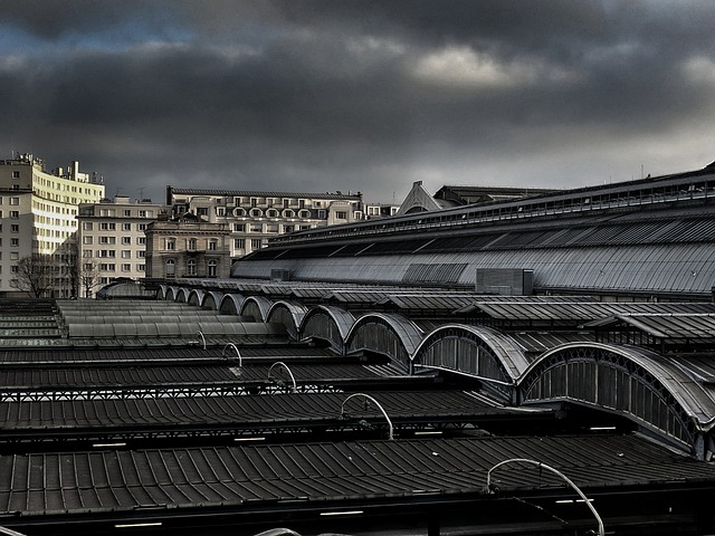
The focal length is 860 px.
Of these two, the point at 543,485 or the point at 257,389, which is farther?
the point at 257,389

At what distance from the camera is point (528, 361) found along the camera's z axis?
114 ft

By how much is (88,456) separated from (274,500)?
6.70 metres

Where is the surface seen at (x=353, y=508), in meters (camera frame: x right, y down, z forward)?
(-0.09, 5.61, 20.11)

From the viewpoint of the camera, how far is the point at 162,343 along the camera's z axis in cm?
6106

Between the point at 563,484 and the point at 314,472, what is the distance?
642cm

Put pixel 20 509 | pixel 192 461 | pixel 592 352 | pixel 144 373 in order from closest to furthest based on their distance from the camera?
pixel 20 509
pixel 192 461
pixel 592 352
pixel 144 373

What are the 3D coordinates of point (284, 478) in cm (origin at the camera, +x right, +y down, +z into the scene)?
(-189, 544, 2233)

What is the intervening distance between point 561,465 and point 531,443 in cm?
227

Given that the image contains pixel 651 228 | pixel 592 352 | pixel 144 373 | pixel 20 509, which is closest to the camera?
pixel 20 509

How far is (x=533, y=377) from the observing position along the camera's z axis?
1267 inches

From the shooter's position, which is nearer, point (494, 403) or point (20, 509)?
point (20, 509)

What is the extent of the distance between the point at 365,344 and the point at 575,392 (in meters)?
20.5

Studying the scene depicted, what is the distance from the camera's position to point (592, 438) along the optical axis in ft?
87.8

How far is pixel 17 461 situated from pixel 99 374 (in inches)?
741

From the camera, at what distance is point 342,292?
5950cm

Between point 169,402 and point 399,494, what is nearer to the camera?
point 399,494

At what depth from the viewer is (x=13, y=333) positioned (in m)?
67.8

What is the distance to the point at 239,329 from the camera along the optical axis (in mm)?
66188

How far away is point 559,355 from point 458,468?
8.58m

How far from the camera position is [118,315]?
79250 millimetres

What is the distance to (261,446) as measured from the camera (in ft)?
83.5

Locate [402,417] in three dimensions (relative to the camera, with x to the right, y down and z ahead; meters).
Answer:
(1.61, 5.30, 30.69)
